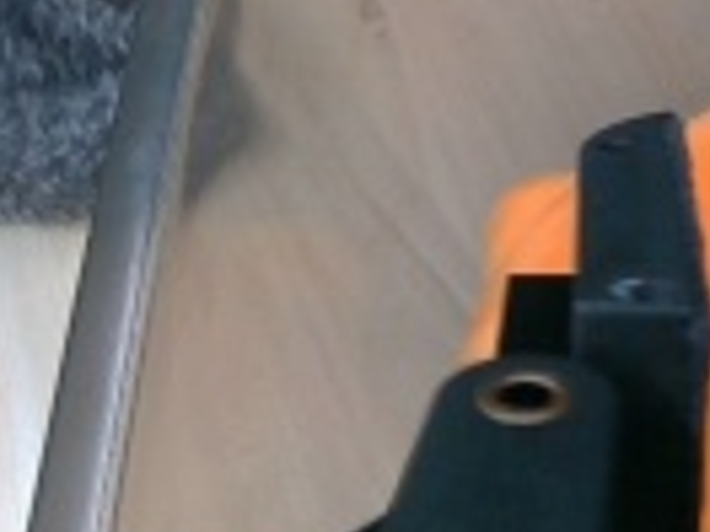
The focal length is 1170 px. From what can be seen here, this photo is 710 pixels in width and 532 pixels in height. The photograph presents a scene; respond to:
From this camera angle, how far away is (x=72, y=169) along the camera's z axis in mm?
301

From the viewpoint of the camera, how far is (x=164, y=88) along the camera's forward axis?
0.15 m

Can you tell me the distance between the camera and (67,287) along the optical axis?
0.31 metres

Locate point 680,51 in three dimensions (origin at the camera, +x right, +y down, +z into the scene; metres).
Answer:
(0.080, -0.053, 0.277)

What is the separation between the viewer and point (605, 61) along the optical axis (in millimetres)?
284

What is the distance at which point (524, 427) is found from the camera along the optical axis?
66 millimetres

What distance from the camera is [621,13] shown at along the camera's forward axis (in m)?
0.29

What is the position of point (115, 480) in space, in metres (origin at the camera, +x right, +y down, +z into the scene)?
(-0.023, 0.021, 0.129)

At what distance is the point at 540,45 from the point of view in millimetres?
293

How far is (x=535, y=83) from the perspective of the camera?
0.945 feet

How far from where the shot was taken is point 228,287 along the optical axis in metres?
0.16

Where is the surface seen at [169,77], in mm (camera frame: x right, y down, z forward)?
(-23, -24, 153)
